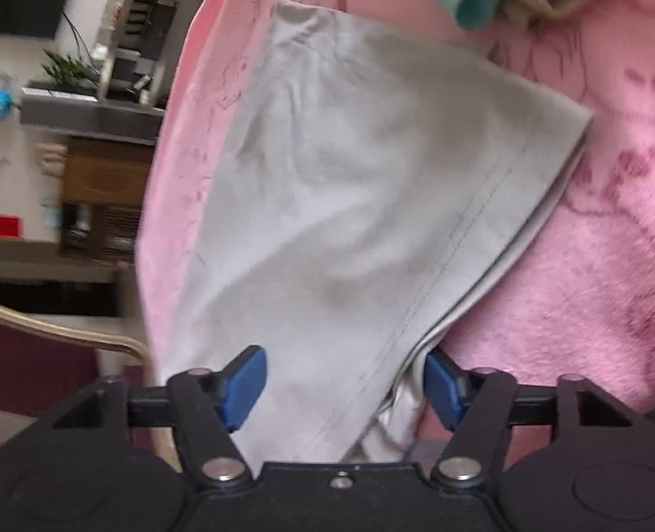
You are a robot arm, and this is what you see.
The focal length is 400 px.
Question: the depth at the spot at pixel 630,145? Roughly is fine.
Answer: 9cm

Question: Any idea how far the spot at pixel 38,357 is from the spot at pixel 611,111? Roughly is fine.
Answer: 82cm

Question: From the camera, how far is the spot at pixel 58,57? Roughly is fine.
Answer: 167cm

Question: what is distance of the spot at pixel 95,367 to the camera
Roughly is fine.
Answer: 64cm

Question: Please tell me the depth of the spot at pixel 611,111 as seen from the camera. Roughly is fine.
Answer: 9cm

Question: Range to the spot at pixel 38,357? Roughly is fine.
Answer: 59cm

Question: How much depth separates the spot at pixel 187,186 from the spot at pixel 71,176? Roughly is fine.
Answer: 150cm

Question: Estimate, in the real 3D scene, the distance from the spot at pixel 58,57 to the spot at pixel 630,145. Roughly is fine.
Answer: 253cm

